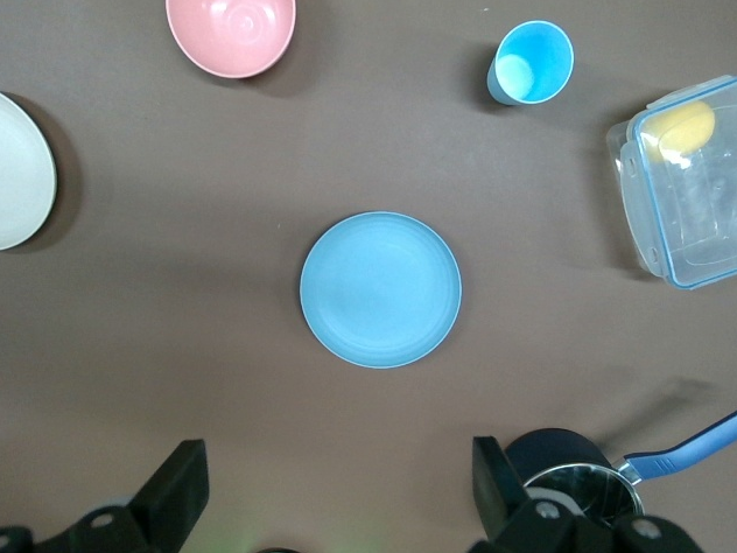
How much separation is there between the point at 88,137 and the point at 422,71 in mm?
413

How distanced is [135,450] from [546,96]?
2.301 feet

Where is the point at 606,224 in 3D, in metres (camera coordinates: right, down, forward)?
(0.297, -0.065, 0.556)

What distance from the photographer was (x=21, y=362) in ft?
2.01

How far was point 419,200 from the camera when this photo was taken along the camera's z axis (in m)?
0.56

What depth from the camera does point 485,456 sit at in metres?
0.13

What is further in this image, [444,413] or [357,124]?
[444,413]

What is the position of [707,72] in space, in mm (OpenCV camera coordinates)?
(392, -236, 516)

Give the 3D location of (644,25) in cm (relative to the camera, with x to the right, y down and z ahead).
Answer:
(31.4, -28.6, 50.8)

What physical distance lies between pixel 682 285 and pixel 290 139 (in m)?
0.48

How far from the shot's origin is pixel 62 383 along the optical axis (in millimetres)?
618

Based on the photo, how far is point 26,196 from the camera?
545mm

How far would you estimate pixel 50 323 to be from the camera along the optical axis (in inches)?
23.64

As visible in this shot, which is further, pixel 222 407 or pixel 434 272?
pixel 222 407

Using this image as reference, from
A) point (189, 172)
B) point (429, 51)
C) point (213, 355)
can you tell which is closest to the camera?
point (429, 51)

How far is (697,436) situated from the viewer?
1.699 feet

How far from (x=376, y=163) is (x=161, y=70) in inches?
10.90

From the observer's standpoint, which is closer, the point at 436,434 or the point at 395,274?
the point at 395,274

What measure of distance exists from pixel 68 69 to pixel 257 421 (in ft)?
1.64

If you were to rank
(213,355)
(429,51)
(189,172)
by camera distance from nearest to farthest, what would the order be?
(429,51), (189,172), (213,355)

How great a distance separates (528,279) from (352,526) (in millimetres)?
436

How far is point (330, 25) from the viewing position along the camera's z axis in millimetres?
518

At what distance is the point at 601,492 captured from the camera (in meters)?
0.56
